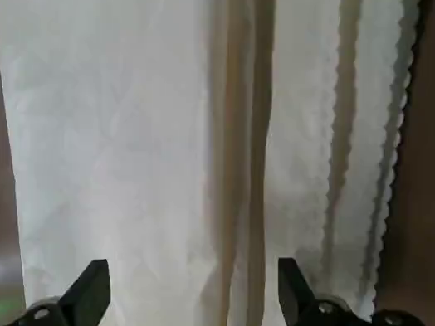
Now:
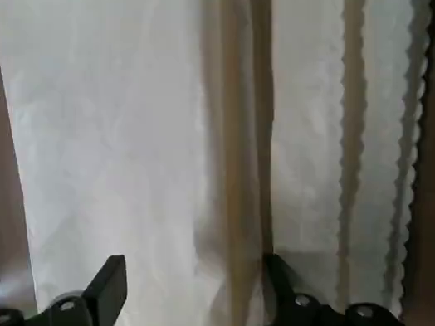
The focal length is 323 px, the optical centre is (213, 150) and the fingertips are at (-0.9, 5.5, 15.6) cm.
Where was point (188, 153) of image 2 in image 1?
[188, 147]
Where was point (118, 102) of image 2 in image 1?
[119, 96]
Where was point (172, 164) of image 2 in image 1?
[170, 157]
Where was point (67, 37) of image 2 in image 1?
[70, 30]
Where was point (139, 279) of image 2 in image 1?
[132, 268]
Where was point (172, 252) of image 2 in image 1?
[166, 242]
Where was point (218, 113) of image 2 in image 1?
[219, 111]
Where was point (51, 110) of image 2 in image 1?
[50, 99]
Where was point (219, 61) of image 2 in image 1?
[222, 62]
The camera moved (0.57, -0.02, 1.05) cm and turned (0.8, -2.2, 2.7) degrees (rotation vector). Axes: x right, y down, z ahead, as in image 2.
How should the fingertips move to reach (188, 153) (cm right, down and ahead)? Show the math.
Same point in image 1: (188, 147)
Lens distortion: small
Corrected for the turn = (188, 147) rotated by (-0.8, 2.2, -2.7) degrees = (200, 152)
Disparity in x = 200 − 188 = 12 px
Pixels from centre = 200 − 213 = -13 px
Depth = (focal length × move right − pixels from centre × move ahead) ÷ disparity = (323 × 0.57 − (-13) × 1.05) ÷ 12 = (184.11 − (-13.65)) ÷ 12 = 197.76 ÷ 12 = 16.5 cm
Right of the camera = (x − centre x) × depth ÷ focal length = (188 − 213) × 16.5 ÷ 323 = -1.3 cm
Down from the camera = (y − centre y) × depth ÷ focal length = (153 − 150) × 16.5 ÷ 323 = 0.2 cm
From the fingertips = (right, down, depth) − fingertips = (-1.3, 0.2, 16.5) − (-0.9, 5.5, 15.6) = (-0.4, -5.3, 0.9) cm
Would closing now pinch that exact spot? no
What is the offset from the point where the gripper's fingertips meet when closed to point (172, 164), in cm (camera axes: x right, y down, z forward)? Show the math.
Same point in image 1: (170, 157)
Lens distortion: small
Corrected for the turn = (170, 157) rotated by (-0.8, 2.2, -2.7) degrees = (183, 163)
Disparity in x = 183 − 172 = 11 px
Pixels from centre = 183 − 213 = -30 px
Depth = (focal length × move right − pixels from centre × move ahead) ÷ disparity = (323 × 0.57 − (-30) × 1.05) ÷ 11 = (184.11 − (-31.5)) ÷ 11 = 215.61 ÷ 11 = 19.6 cm
Right of the camera = (x − centre x) × depth ÷ focal length = (172 − 213) × 19.6 ÷ 323 = -2.5 cm
Down from the camera = (y − centre y) × depth ÷ focal length = (164 − 150) × 19.6 ÷ 323 = 0.8 cm
From the fingertips = (right, down, depth) − fingertips = (-2.5, 0.8, 19.6) − (-0.9, 5.5, 15.6) = (-1.6, -4.7, 4.0) cm
Would closing now pinch that exact spot? no
